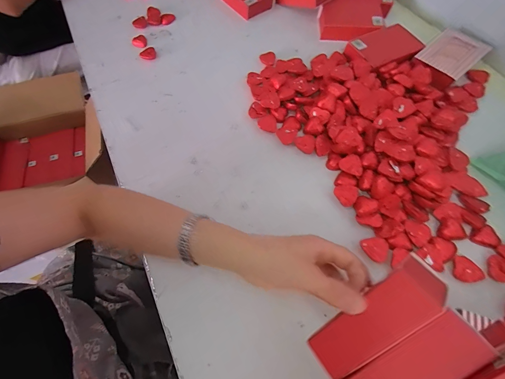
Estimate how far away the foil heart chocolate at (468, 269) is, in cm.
33.2
